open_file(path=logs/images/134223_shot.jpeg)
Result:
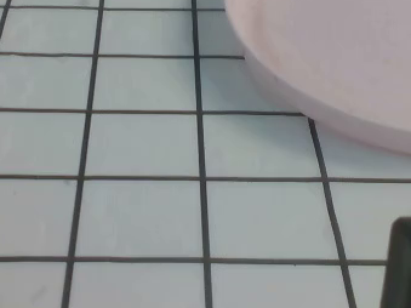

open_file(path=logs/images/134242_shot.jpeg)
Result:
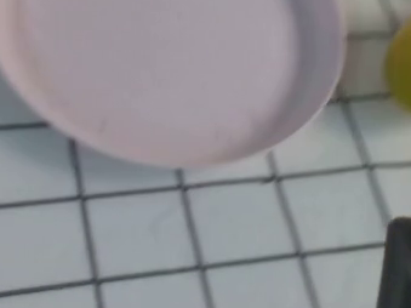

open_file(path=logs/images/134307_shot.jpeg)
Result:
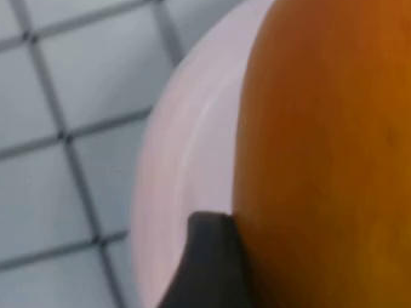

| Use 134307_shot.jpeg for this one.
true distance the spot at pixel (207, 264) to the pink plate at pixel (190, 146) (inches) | 6.2 |
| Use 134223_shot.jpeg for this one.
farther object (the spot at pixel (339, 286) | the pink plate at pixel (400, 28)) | pink plate at pixel (400, 28) |
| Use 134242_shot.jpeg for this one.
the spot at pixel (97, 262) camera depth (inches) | 12.7 |
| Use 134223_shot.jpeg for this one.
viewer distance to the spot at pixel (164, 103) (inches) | 12.7 |
